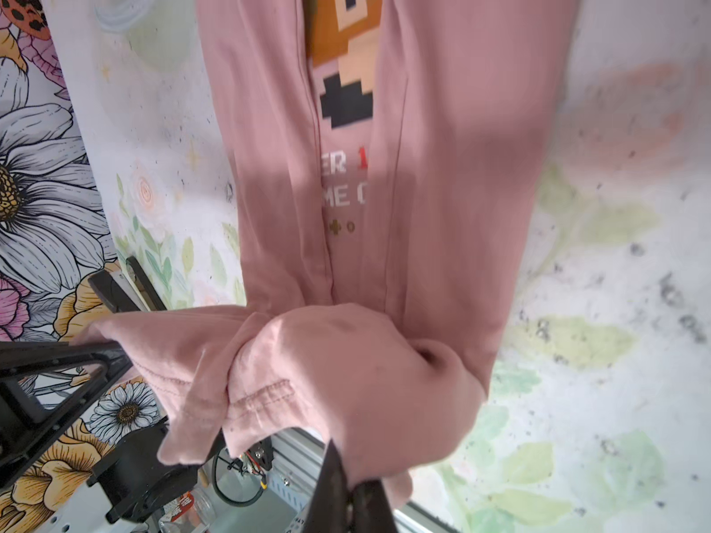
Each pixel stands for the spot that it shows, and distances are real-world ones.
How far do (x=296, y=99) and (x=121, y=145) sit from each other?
1.121 feet

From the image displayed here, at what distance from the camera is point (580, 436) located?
17.2 centimetres

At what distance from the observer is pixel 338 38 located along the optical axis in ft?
0.60

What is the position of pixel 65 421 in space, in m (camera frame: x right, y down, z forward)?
(-0.172, 0.086, 0.169)

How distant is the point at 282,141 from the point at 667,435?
0.914 ft

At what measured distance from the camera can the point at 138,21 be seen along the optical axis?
29.6 cm

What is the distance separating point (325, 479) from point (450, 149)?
15.2cm

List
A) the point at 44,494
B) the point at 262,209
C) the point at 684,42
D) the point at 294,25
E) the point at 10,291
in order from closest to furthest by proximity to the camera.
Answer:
1. the point at 684,42
2. the point at 294,25
3. the point at 262,209
4. the point at 10,291
5. the point at 44,494

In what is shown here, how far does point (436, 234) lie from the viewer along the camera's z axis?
0.18 m

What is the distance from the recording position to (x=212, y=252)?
34.7 cm

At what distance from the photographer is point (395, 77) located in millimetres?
170

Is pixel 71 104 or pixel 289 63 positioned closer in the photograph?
pixel 289 63

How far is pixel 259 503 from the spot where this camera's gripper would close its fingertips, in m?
0.49

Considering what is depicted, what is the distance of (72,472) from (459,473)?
0.75m

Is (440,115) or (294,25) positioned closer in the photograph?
(440,115)

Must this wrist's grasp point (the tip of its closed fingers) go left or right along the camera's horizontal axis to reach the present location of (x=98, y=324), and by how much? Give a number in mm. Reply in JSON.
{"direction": "left", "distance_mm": 161}

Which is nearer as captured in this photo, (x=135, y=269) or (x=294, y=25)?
(x=294, y=25)

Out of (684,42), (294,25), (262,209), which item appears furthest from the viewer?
(262,209)

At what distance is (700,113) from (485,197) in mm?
76

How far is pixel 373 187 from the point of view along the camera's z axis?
0.20 m

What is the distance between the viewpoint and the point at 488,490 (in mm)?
220

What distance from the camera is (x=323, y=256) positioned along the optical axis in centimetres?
23.4

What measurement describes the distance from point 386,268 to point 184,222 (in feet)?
0.95

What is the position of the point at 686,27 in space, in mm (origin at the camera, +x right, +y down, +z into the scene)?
(117, -79, 112)

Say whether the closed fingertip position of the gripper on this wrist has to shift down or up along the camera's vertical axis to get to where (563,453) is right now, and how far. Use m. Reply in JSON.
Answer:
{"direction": "down", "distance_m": 0.053}

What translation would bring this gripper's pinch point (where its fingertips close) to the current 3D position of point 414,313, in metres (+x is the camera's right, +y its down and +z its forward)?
(0.042, -0.024, 0.103)

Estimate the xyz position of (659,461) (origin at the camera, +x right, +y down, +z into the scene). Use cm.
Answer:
(15.7, 9.4, 15.3)
